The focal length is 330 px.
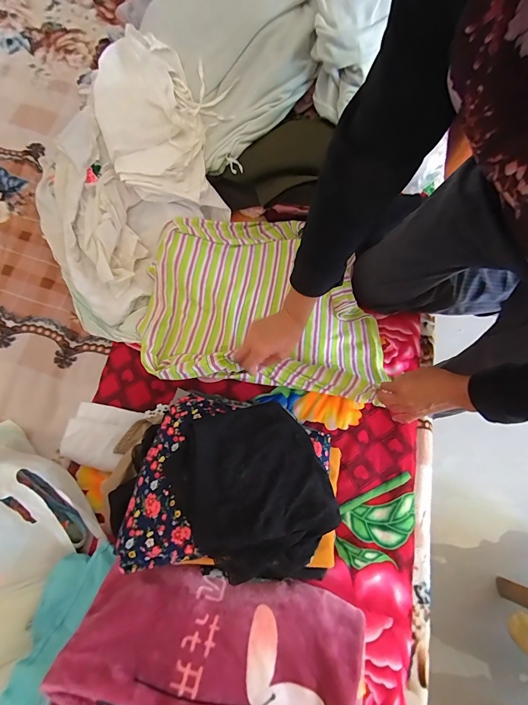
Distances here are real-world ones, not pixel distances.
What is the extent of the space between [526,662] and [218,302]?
5.151 feet

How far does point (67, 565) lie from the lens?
1.530 ft

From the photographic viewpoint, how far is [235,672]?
0.378 m

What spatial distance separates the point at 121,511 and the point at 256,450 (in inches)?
9.00

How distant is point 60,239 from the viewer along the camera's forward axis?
2.448 ft

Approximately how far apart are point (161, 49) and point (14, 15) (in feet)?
2.462

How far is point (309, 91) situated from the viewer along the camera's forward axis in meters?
0.670

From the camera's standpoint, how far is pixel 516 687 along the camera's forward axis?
42.26 inches

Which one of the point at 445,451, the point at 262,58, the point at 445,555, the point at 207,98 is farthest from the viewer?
the point at 445,555

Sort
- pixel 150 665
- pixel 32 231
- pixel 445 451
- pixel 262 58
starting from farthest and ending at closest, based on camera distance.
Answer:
1. pixel 445 451
2. pixel 32 231
3. pixel 262 58
4. pixel 150 665

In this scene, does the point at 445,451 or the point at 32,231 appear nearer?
the point at 32,231

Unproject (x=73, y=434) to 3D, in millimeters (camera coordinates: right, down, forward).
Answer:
(-321, 137, 562)

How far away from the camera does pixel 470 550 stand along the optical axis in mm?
1269

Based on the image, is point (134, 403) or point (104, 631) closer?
point (104, 631)

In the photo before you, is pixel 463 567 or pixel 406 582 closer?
pixel 406 582

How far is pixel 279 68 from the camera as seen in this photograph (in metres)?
0.631

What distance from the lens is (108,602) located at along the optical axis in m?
0.410

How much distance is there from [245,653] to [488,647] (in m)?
1.124

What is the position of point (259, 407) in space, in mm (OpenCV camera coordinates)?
(-6, 76, 461)

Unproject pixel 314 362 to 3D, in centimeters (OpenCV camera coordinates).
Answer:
(9.9, 2.0, 65.2)

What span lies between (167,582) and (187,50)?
950mm

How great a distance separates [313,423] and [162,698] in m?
0.405

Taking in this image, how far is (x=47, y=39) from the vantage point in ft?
3.294
